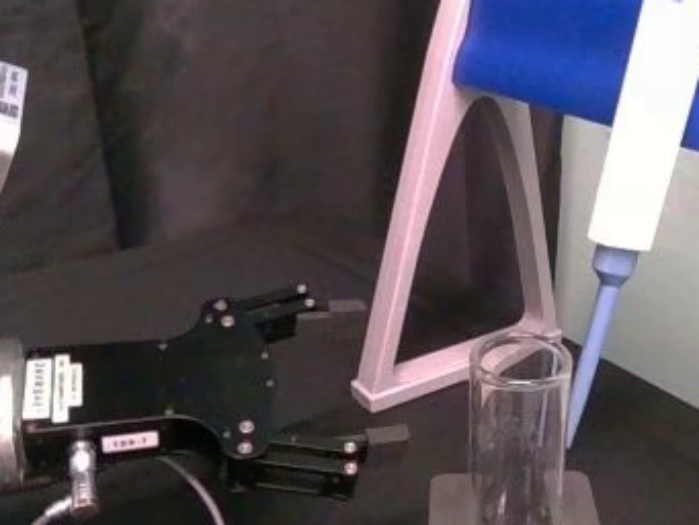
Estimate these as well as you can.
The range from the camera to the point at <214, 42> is 74 cm.
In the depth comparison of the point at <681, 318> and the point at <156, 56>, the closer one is the point at <156, 56>.
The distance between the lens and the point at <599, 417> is 51 cm.
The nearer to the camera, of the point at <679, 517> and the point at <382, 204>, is the point at <679, 517>.
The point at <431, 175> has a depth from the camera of 48 cm.
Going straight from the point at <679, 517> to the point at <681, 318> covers 48 cm.
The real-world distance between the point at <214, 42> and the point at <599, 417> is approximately 47 cm.
